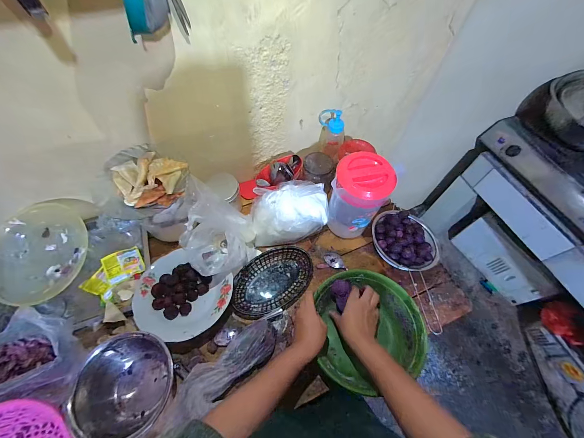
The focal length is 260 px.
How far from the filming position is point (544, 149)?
1042 mm

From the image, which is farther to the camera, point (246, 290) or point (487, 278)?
point (487, 278)

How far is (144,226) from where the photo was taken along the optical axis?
681 millimetres

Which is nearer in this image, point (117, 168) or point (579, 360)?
point (117, 168)

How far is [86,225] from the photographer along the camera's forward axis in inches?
23.88

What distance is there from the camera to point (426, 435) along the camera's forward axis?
1.203ft

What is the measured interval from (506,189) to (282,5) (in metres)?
1.194

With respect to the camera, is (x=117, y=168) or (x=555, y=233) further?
(x=555, y=233)

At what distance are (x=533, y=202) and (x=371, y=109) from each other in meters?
0.835

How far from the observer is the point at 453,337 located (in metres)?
1.344

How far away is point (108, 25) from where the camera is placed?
0.405 m

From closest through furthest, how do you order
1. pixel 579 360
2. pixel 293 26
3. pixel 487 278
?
pixel 293 26 < pixel 579 360 < pixel 487 278

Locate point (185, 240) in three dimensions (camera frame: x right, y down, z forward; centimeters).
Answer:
(-25.0, 5.1, 60.6)

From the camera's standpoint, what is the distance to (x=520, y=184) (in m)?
1.079

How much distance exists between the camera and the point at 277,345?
1.940 feet

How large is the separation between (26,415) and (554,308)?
192.8 centimetres

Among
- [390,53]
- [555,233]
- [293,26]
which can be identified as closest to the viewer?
[293,26]

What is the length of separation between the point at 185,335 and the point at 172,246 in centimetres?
28.5

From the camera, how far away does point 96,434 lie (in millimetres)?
442

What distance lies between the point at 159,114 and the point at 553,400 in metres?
2.058

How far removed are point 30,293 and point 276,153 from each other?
67.1 cm

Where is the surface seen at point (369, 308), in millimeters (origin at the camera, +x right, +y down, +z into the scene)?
(164, 190, 545)

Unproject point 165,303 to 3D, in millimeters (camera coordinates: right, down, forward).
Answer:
(-279, 188, 569)
